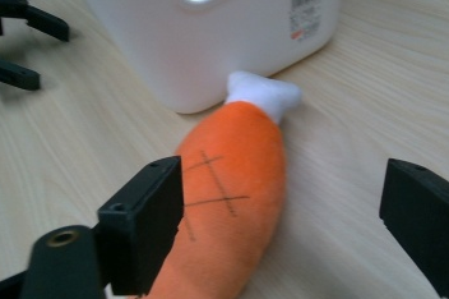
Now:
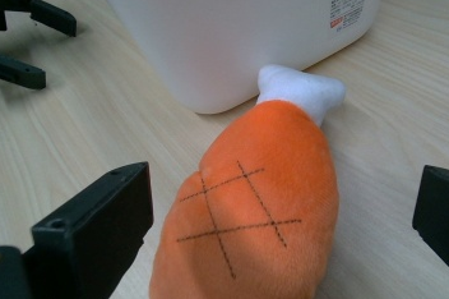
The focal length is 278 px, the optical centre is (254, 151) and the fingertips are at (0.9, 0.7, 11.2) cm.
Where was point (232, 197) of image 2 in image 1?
[195, 179]
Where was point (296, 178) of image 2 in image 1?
[248, 164]
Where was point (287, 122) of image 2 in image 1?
[246, 119]
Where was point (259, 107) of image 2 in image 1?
[225, 107]
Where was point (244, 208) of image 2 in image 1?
[204, 187]
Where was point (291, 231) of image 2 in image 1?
[240, 205]
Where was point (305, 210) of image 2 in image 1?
[253, 189]
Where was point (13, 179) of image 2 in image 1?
[10, 171]
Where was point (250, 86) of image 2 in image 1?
[222, 89]
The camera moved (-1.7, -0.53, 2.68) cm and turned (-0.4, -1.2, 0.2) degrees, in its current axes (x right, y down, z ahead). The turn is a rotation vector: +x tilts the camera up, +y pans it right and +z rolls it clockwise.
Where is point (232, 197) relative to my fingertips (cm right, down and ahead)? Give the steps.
Match in image 1: (195, 179)
Lens distortion: small
Corrected for the turn = (195, 179) rotated by (0.4, 1.2, -0.2) degrees = (201, 177)
Shift in x = 201 - 232 = -31 px
Pixels from centre = 201 - 254 = -53 px
Depth = (focal length * move right - pixels from centre * move ahead) / shift = (278 * (-1.7) - (-53) * 2.68) / (-31) = (-472.6 - (-142.04)) / (-31) = -330.56 / (-31) = 10.7 cm
Right of the camera = (x - centre x) * depth / focal length = (232 - 254) * 10.7 / 278 = -0.8 cm
Down from the camera = (y - centre y) * depth / focal length = (197 - 151) * 10.7 / 278 = 1.8 cm
Offset = (right, down, depth) - fingertips = (-0.8, 1.8, 10.7) - (0.9, 0.7, 11.2) = (-1.7, 1.1, -0.5) cm
Between the fingers? yes
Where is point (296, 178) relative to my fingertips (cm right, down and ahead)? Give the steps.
Match in image 1: (248, 164)
Lens distortion: small
Corrected for the turn = (248, 164) rotated by (0.4, 1.2, -0.2) degrees = (254, 162)
Shift in x = 254 - 296 = -42 px
Pixels from centre = 254 - 254 = 0 px
Depth = (focal length * move right - pixels from centre * move ahead) / shift = (278 * (-1.7) - 0 * 2.68) / (-42) = (-472.6 - 0) / (-42) = -472.6 / (-42) = 11.3 cm
Right of the camera = (x - centre x) * depth / focal length = (296 - 254) * 11.3 / 278 = 1.7 cm
Down from the camera = (y - centre y) * depth / focal length = (178 - 151) * 11.3 / 278 = 1.1 cm
Offset = (right, down, depth) - fingertips = (1.7, 1.1, 11.3) - (0.9, 0.7, 11.2) = (0.8, 0.4, 0.1) cm
Between the fingers? yes
